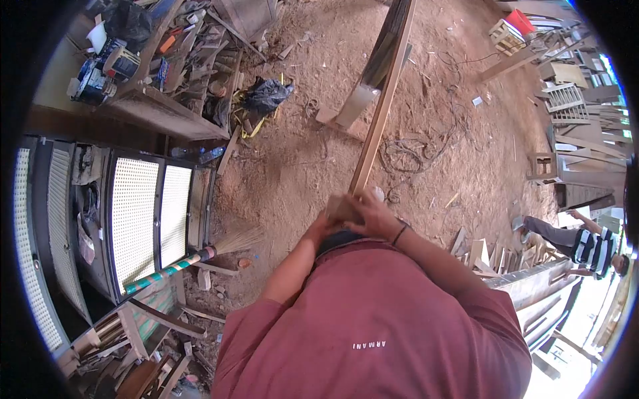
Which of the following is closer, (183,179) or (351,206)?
(351,206)

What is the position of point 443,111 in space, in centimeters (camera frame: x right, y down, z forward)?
(96.9, -78.8, 138.4)

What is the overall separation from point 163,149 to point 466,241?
2.71 metres

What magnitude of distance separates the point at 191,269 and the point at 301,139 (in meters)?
1.34

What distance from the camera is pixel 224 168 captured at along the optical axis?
134.2cm

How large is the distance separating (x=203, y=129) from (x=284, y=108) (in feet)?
1.97

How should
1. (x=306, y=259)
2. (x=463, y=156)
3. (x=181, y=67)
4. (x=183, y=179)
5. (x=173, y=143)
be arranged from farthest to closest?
(x=463, y=156)
(x=173, y=143)
(x=183, y=179)
(x=181, y=67)
(x=306, y=259)

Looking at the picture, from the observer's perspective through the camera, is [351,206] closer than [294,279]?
No

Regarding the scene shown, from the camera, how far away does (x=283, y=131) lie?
135.7cm

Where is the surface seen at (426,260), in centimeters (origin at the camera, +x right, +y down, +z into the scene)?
(22.2, 12.3, 41.2)

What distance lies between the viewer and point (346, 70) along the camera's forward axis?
133.4 centimetres

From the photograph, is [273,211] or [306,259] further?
[273,211]

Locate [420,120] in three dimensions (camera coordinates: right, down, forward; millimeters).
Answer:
(730, -676, 1398)

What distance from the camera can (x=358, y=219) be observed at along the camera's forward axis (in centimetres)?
53.1

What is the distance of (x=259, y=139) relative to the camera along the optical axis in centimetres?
135.5

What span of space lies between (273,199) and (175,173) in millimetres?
715

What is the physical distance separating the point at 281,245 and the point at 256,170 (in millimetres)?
568

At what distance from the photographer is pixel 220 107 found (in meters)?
1.06

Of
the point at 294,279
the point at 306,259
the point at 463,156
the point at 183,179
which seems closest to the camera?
the point at 294,279

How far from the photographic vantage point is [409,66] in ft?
4.38

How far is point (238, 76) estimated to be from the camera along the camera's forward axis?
120.3cm

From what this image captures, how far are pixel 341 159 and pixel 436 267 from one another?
3.722 ft

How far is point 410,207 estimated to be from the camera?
1.44 meters
